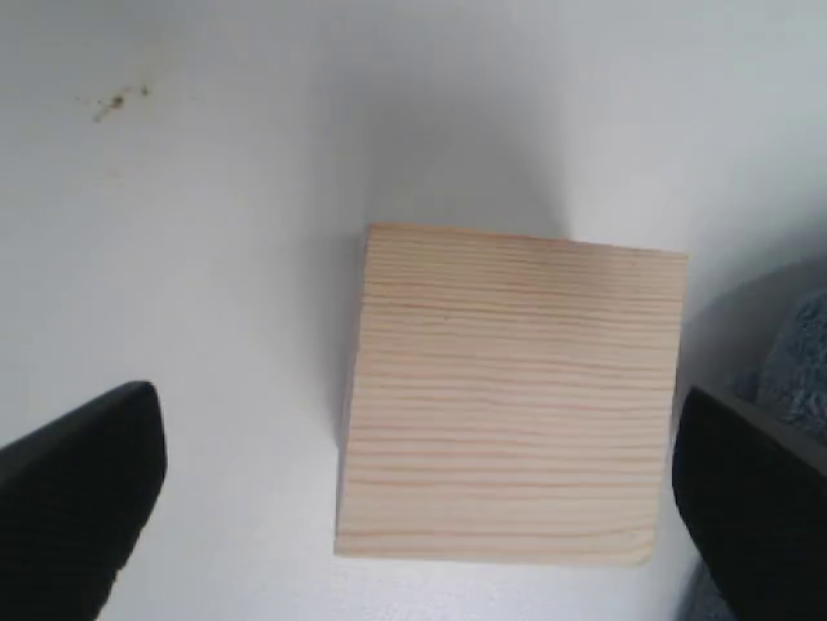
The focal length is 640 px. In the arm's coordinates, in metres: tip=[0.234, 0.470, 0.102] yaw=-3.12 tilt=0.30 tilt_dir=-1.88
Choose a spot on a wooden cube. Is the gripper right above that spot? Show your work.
Wooden cube: pixel (511, 401)
Where the gripper would land: (405, 419)
Error right in the image ≈ 0.024 m
Error up in the image ≈ 0.004 m
Image right, in the arm's axes = (cos(yaw), sin(yaw)) = (cos(-3.12), sin(-3.12)) = (-1.000, -0.022)
Image up, in the arm's axes = (-sin(yaw), cos(yaw)) = (0.022, -1.000)
Move = error right × image right + error up × image up = 0.024 × (-1.000, -0.022) + 0.004 × (0.022, -1.000) = (-0.024, -0.005) m
Goal = tip + move = (0.234, 0.470) + (-0.024, -0.005) = (0.210, 0.465) m
Distance to move = √((-0.024)² + (-0.005)²) = 0.025 m
Lined up (within 0.02 m)? 0.025 ≥ 0.02, so no
